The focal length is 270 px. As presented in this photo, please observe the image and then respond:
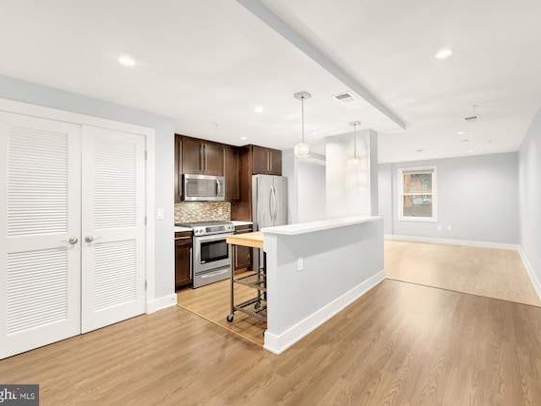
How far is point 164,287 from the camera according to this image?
343cm

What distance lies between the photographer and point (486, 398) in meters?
1.73

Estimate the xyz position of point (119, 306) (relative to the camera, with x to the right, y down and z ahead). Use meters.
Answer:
(-1.67, 1.15, 3.03)

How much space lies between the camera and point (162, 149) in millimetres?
3404

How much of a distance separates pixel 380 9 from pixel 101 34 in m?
1.77

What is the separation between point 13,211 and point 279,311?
2480mm

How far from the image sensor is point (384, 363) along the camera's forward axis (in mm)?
2145

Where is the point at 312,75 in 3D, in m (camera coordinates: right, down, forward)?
(0.36, -1.09, 2.29)

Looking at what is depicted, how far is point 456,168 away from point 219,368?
7818mm

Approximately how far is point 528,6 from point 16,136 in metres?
3.92

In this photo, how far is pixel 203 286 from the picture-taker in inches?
167

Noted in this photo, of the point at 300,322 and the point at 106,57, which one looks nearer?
the point at 106,57

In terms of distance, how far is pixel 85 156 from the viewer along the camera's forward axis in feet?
9.14

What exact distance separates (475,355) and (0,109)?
14.8 ft

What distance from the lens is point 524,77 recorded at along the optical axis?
2489 millimetres

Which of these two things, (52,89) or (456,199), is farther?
(456,199)

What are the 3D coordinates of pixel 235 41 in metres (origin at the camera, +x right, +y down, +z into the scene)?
(-0.23, -1.09, 1.81)

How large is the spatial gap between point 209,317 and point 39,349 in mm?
1525

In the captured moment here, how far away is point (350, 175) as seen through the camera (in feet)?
14.2

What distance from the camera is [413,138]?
16.4 ft

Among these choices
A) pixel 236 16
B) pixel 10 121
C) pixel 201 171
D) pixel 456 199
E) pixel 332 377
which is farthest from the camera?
pixel 456 199

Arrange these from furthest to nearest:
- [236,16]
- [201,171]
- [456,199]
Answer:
[456,199] > [201,171] > [236,16]

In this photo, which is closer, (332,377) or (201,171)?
(332,377)
